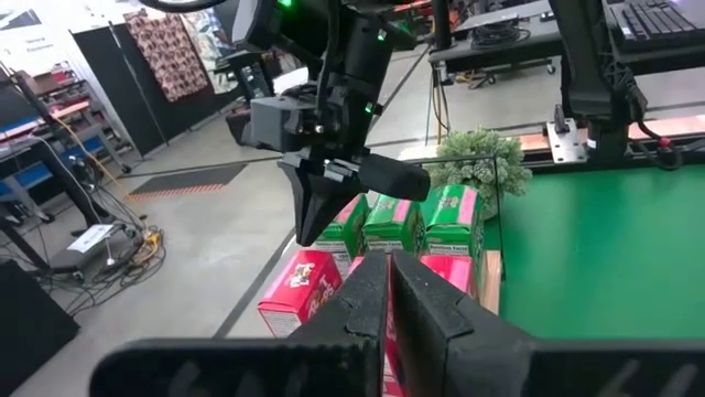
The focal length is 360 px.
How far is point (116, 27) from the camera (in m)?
4.520
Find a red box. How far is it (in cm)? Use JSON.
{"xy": [306, 282], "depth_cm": 30.7}
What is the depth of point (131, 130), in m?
4.647
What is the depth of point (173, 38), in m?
5.244
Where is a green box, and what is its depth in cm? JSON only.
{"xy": [392, 229], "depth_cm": 34.2}
